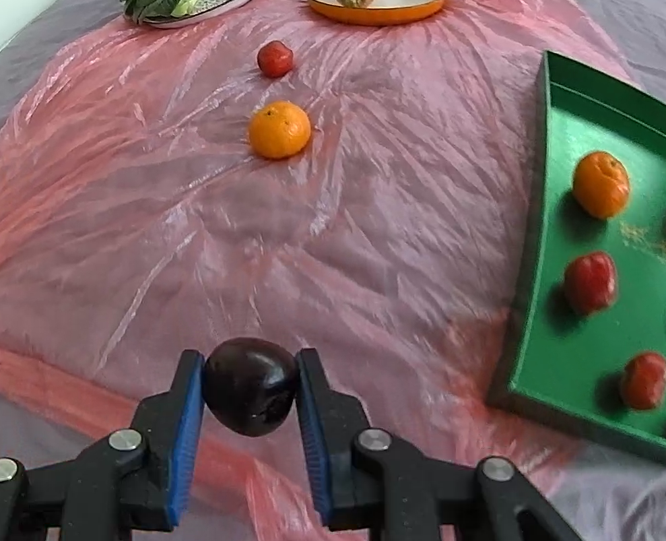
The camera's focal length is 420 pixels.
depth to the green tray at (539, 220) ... 21.9 cm
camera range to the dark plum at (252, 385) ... 10.2 cm
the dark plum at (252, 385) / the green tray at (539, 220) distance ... 19.2 cm
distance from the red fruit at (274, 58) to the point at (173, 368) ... 27.2 cm
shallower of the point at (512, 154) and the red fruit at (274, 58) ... the point at (512, 154)
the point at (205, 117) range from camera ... 31.8 cm
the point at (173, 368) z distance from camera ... 20.9 cm
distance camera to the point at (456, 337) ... 21.3 cm
